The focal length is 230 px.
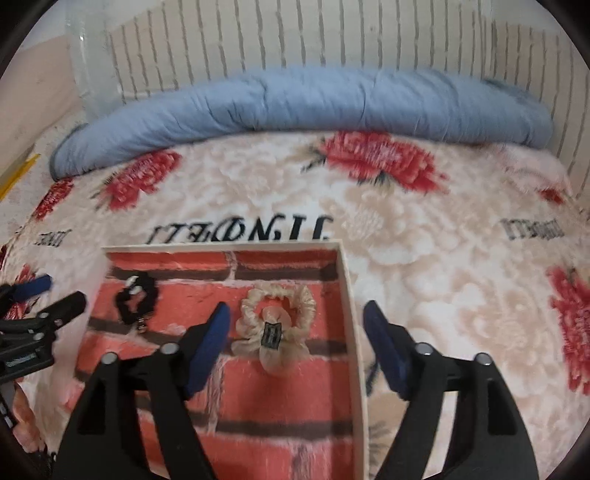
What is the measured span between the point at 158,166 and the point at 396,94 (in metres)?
0.628

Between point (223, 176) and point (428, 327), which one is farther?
point (223, 176)

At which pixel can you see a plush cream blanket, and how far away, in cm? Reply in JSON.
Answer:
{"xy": [424, 236], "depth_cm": 26.2}

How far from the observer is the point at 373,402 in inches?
5.90

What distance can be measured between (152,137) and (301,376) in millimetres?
669

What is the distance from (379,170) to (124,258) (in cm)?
43.4

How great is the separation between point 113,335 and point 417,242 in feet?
1.277

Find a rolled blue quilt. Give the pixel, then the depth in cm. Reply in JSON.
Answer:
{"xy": [302, 103], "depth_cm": 47.2}

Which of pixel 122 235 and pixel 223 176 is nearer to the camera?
pixel 122 235

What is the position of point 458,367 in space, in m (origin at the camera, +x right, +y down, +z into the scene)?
(0.065, 0.050, 0.063)

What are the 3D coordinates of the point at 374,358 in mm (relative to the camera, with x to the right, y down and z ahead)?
(71, 105, 177)

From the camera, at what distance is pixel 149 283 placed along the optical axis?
8.60 inches

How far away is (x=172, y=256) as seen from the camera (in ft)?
0.802

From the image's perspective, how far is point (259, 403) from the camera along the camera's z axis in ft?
0.505

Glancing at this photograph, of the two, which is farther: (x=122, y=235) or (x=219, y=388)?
(x=122, y=235)

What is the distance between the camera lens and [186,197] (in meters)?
0.360

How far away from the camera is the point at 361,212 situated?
0.990 ft

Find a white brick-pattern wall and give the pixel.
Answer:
[295,41]

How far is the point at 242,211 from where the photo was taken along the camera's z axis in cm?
31.6

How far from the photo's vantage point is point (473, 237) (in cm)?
25.9
